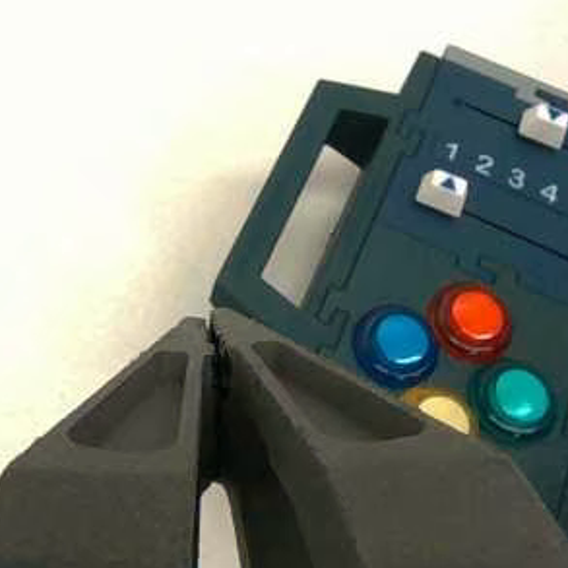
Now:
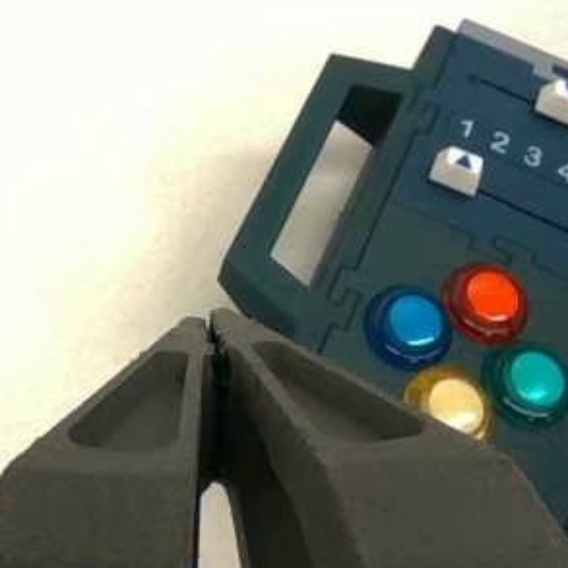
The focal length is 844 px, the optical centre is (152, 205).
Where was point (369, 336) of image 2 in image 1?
[358, 355]
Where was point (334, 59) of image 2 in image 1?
[322, 84]
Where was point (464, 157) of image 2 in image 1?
[448, 180]
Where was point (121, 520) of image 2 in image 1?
on the gripper
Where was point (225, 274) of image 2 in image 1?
[217, 294]
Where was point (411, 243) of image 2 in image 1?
[398, 263]
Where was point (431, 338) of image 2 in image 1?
[418, 356]
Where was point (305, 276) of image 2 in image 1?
[295, 296]
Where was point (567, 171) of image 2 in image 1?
[550, 192]
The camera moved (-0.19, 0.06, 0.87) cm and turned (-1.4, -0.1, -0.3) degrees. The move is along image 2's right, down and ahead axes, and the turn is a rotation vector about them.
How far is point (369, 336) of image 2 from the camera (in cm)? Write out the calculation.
Same point in image 1: (358, 355)
Lens distortion: small
Corrected for the turn = (358, 355) rotated by (1.4, 0.1, 0.3) degrees = (358, 335)
Parallax in x = 358 - 369 = -11 px
Pixels from centre = 358 - 152 = 206 px
Depth = (focal length * move right - pixels from centre * move ahead) / parallax = (844 * (-0.19) - 206 * 0.87) / (-11) = (-160.36 - 179.22) / (-11) = -339.58 / (-11) = 30.9 cm
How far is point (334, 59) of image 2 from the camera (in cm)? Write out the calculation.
Same point in image 1: (322, 84)
Lens distortion: small
Corrected for the turn = (322, 84) rotated by (1.4, 0.1, 0.3) degrees = (325, 64)
Parallax in x = 325 - 334 = -9 px, too small to triangulate
Depth by eye ≈ 37.3 cm
